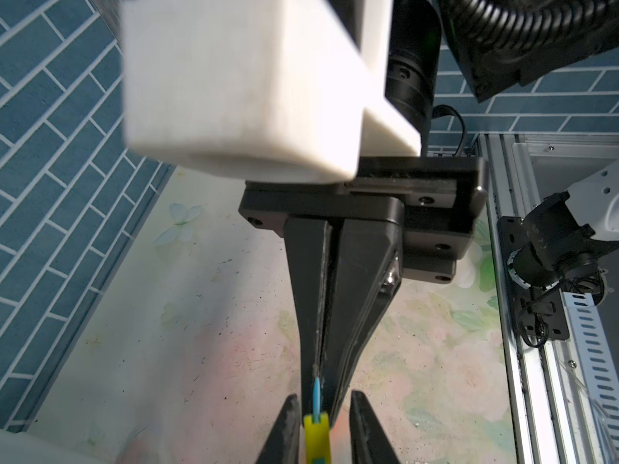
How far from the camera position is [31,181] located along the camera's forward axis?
439mm

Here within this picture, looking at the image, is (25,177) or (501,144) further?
(501,144)

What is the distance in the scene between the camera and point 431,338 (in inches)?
15.05

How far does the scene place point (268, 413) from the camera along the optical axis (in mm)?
366

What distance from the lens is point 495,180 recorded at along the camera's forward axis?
516mm

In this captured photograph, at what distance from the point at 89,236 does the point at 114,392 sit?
277mm

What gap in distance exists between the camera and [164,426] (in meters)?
0.379

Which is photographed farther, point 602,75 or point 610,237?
point 602,75

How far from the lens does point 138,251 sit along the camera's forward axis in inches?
22.03

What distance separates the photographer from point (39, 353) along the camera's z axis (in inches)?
17.41

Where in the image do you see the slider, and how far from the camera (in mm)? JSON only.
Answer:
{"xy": [317, 435], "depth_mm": 83}

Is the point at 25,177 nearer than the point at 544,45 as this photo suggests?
No

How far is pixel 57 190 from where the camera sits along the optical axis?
0.473m

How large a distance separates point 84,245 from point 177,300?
205mm

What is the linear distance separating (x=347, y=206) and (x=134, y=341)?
0.514 meters

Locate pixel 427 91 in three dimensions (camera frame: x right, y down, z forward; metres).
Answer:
(0.059, -0.065, 0.132)

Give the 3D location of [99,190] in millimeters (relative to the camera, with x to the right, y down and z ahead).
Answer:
(-407, -74, 541)

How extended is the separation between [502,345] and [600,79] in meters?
0.484
